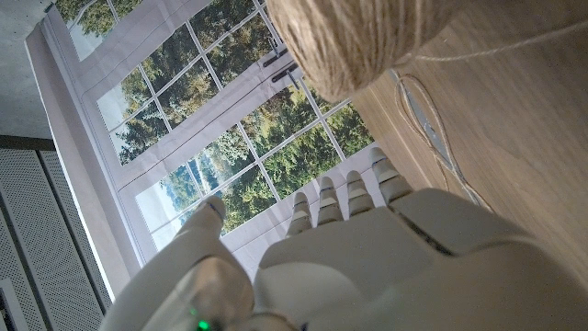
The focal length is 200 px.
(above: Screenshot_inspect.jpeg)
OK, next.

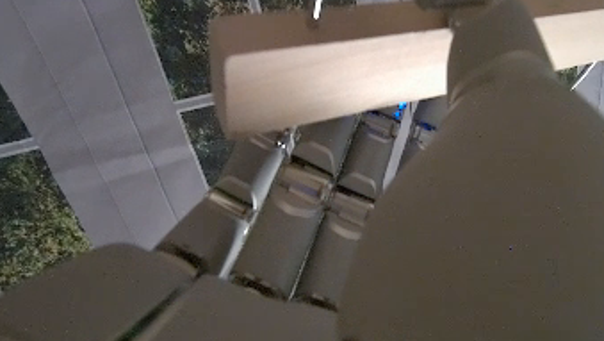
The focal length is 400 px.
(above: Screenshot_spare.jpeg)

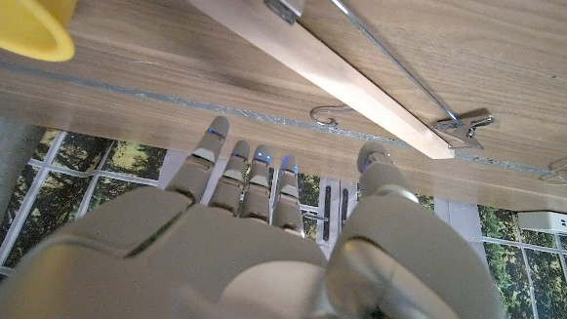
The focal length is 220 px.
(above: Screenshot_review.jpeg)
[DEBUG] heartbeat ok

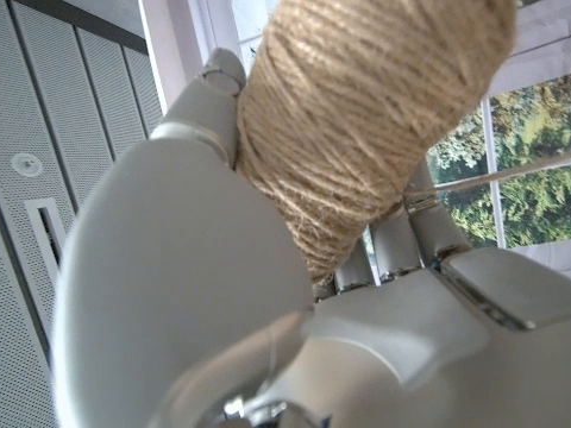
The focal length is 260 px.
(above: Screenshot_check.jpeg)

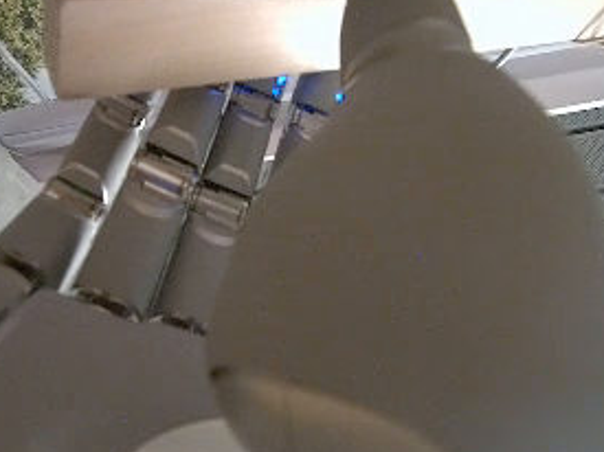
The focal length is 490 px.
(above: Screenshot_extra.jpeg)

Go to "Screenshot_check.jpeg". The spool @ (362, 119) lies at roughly 0.067 m from the camera.
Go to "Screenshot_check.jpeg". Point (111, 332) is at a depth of 0.042 m.
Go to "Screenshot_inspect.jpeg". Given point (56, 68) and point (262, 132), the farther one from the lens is point (56, 68).
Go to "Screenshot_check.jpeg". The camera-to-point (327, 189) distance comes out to 0.076 m.
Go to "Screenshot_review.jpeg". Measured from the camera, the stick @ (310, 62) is 0.169 m away.
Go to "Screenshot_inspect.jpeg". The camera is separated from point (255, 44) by 0.564 m.
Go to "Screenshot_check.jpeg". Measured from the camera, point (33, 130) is 0.977 m away.
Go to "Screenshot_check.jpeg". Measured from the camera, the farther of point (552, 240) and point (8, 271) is point (8, 271).
